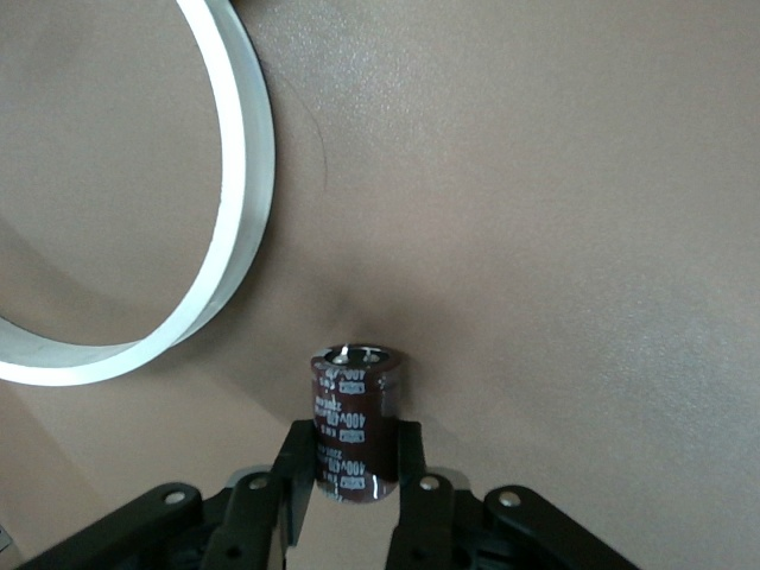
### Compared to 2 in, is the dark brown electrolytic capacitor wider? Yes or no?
No.

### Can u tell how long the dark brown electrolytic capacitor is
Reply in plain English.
The estimated length of the dark brown electrolytic capacitor is 2 in.

